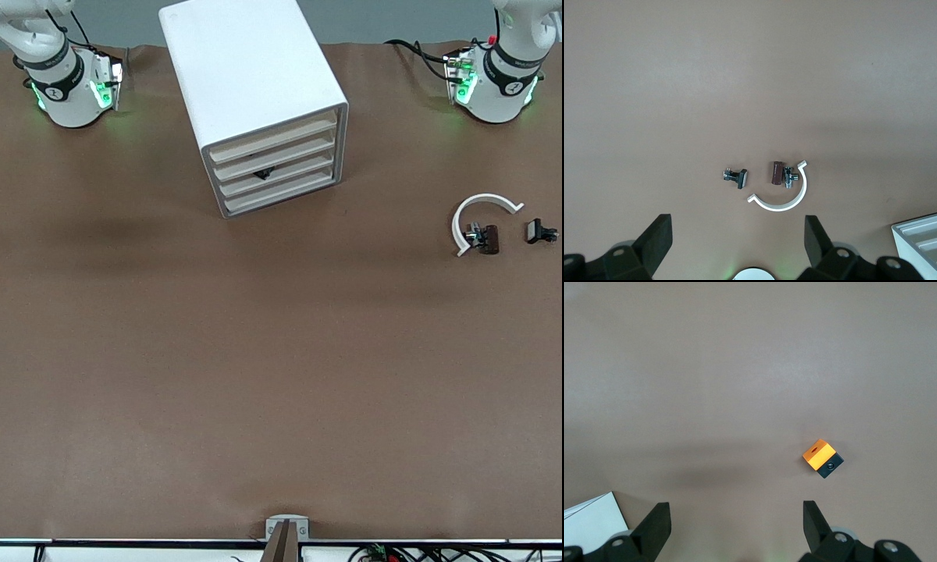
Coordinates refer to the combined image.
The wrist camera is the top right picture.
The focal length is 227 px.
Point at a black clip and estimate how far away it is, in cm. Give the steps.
Position in the image: (737, 176)
Edges: (724, 177), (746, 179)
Size in pixels = sqrt((746 - 724)^2 + (179 - 177)^2) = 22 px
Physical size: about 6.4 cm
Distance from the camera = focal length * physical size / size in pixels = 227 * 6.4 / 22 = 66.0 cm
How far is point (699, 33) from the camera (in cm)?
58.4
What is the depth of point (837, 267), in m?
0.095
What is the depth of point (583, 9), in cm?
58.8
